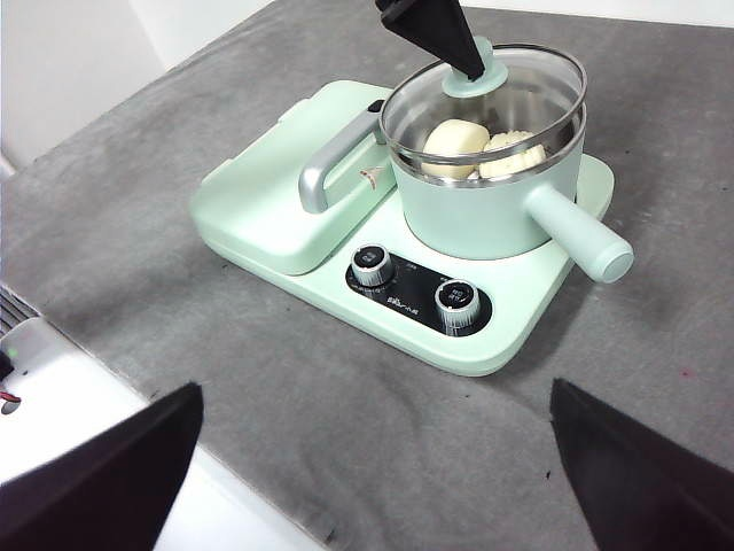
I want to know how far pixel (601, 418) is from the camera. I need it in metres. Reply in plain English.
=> The photo places pixel (601, 418) at a depth of 0.100 meters.
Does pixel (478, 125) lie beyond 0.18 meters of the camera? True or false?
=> True
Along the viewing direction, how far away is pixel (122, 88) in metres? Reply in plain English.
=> The camera sees pixel (122, 88) at a depth of 1.530 meters.
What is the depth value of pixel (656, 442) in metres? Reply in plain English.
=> Pixel (656, 442) lies at roughly 0.090 meters from the camera.
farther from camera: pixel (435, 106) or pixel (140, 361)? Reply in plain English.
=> When pixel (435, 106) and pixel (140, 361) are compared by camera distance, the farther is pixel (140, 361).
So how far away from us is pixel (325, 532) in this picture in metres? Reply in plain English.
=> The camera depth at pixel (325, 532) is 0.369 meters.
